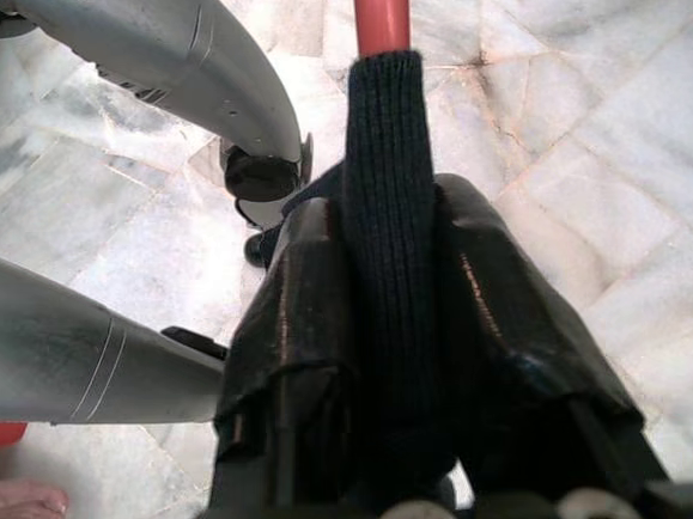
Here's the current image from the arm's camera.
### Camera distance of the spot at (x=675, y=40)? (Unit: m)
It's 0.897m away.

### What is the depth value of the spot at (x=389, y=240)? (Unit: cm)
Somewhere near 6.8cm.

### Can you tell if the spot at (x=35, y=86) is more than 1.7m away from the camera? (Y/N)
N.

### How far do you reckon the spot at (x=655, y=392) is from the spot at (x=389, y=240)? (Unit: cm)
I'd say 87.9cm.

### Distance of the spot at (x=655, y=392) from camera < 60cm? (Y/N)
N.

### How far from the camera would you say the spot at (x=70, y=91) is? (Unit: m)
About 0.949m.

